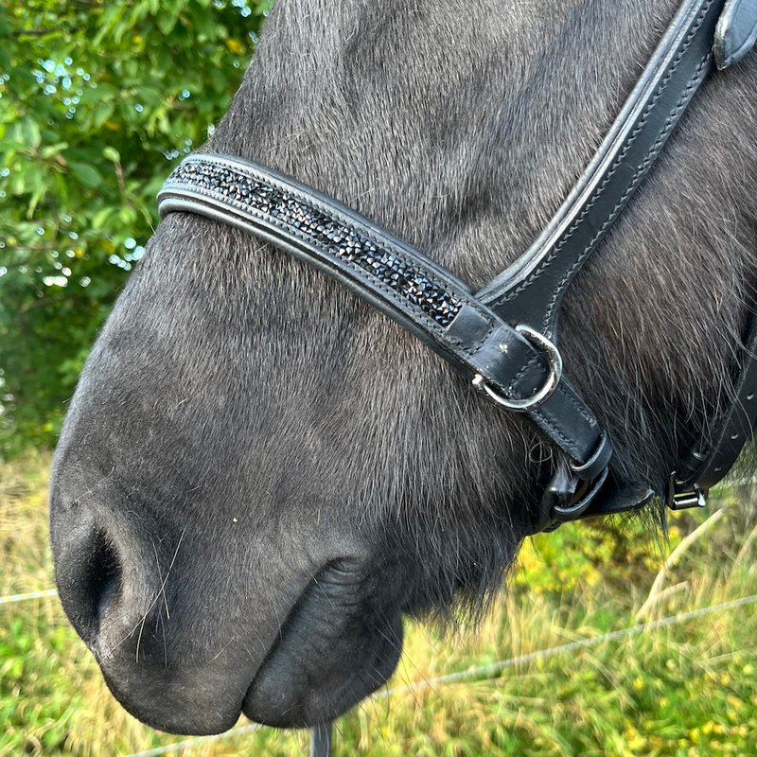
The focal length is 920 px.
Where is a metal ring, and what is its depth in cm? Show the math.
Pixel: (538, 393)
Opposite edges: (503, 406), (554, 344)
Apparent size = √((554 - 503)² + (406 - 344)²) = 80 px
True size ≈ 3.8 cm
Depth = focal length × true size / apparent size = 920 × 3.8 / 80 = 43.7 cm
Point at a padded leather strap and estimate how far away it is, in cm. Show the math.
Pixel: (389, 287)
Opposite edges: (188, 158), (608, 446)
Apparent size = √((608 - 188)² + (446 - 158)²) = 509 px
True size ≈ 24.1 cm
Depth = focal length × true size / apparent size = 920 × 24.1 / 509 = 43.6 cm
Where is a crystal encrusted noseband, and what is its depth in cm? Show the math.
Pixel: (317, 229)
Opposite edges: (186, 161), (459, 306)
Apparent size = √((459 - 186)² + (306 - 161)²) = 309 px
True size ≈ 14.5 cm
Depth = focal length × true size / apparent size = 920 × 14.5 / 309 = 43.2 cm
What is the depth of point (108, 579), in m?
0.460
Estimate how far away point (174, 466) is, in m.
0.441
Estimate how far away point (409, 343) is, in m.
0.445
